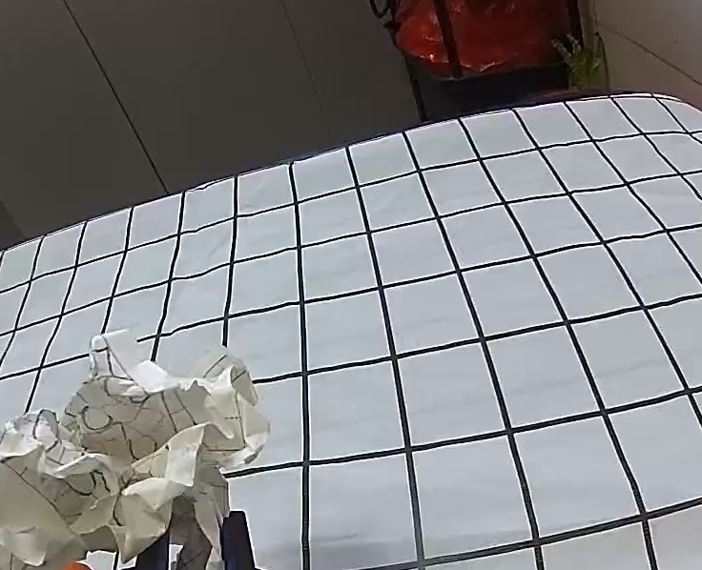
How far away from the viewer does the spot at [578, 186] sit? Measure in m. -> 0.321 metres
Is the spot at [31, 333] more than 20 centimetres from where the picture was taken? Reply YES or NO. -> YES
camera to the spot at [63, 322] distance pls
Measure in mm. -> 331 millimetres
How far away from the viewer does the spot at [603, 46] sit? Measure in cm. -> 66.9 centimetres
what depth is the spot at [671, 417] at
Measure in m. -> 0.199 metres
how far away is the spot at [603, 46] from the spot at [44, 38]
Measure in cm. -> 92.2 centimetres
